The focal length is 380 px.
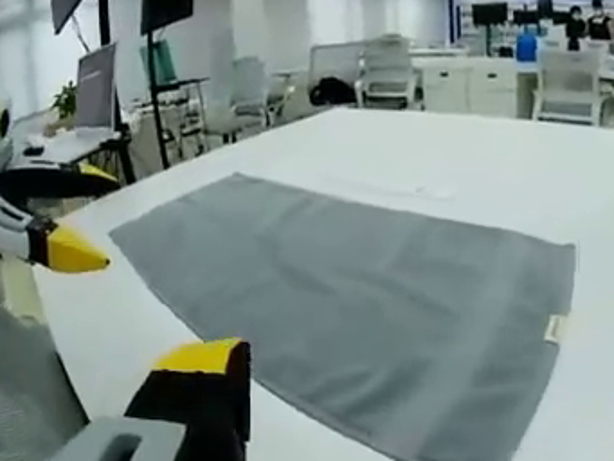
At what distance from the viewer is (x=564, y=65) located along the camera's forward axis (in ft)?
6.475

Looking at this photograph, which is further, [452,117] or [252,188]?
[452,117]

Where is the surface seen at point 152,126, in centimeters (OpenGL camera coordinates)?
(-106.6, 62.3, -232.2)

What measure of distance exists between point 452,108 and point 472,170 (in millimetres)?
2341

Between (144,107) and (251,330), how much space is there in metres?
2.605

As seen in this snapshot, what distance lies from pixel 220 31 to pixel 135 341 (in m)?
5.199

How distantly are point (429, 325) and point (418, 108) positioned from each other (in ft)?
9.702

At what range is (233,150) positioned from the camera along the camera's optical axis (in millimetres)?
1093

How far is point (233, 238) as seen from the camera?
1.958ft

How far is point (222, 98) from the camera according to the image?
3.934 meters

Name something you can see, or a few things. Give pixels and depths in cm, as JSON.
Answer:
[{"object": "towel", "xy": [352, 298], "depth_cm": 42.1}]

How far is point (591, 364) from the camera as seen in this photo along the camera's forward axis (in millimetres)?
249

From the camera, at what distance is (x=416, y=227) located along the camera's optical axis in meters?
0.526

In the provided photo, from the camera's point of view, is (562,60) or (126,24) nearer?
(562,60)

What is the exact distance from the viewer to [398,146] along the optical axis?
0.890 m

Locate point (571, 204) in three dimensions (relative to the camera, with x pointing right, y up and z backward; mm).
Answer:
(408, 32, -488)

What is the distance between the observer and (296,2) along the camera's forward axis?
14.305 feet

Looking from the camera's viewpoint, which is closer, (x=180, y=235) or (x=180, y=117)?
(x=180, y=235)
